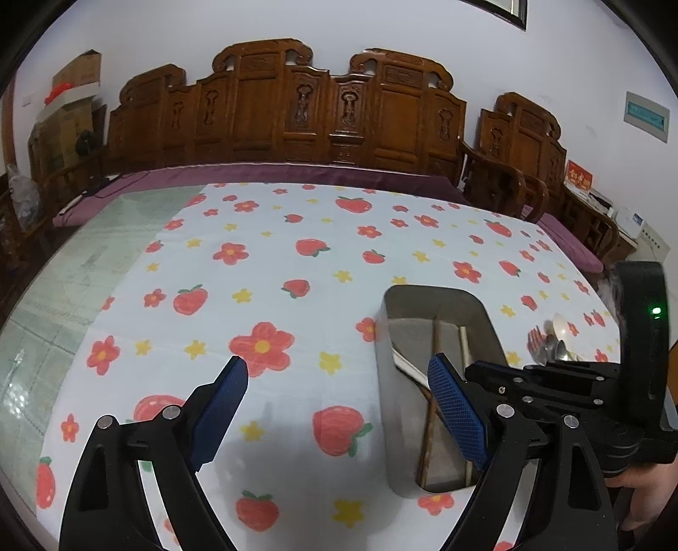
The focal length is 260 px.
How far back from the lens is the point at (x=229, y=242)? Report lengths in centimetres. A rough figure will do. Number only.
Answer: 40
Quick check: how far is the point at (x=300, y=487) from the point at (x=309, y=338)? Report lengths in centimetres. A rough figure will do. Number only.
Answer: 16
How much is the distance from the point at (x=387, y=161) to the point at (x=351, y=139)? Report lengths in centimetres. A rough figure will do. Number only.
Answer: 20
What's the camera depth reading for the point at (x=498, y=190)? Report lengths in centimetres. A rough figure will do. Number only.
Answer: 80
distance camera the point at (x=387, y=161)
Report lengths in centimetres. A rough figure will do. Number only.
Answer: 115
